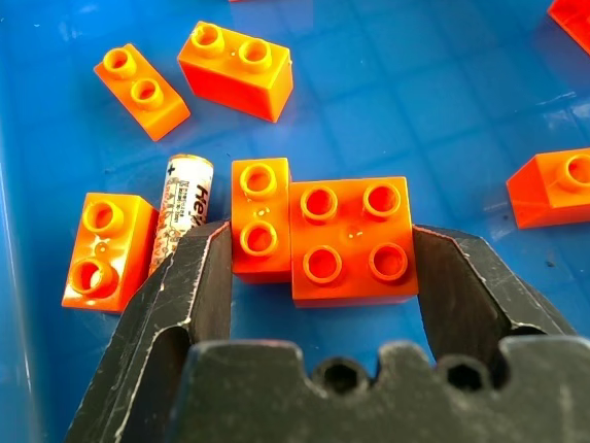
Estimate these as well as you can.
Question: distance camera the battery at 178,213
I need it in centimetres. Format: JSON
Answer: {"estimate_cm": 11.0}

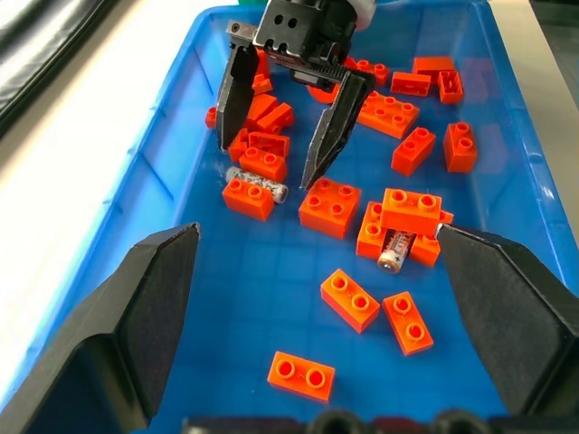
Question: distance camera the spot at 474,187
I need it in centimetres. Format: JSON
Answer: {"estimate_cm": 23.0}

